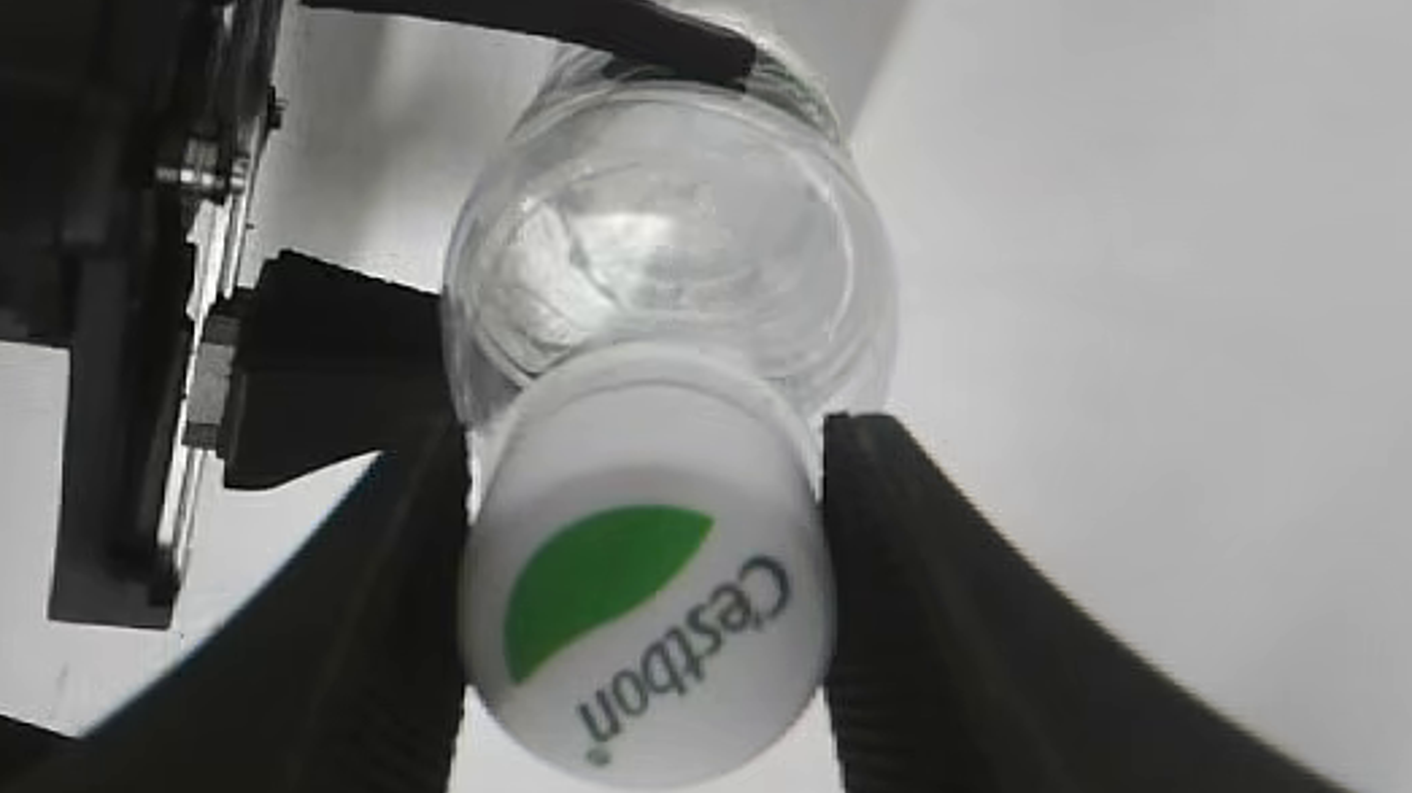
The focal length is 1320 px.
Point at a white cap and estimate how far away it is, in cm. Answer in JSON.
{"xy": [646, 610], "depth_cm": 10.3}
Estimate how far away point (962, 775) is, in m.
0.077
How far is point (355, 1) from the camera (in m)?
0.172
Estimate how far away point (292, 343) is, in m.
0.189
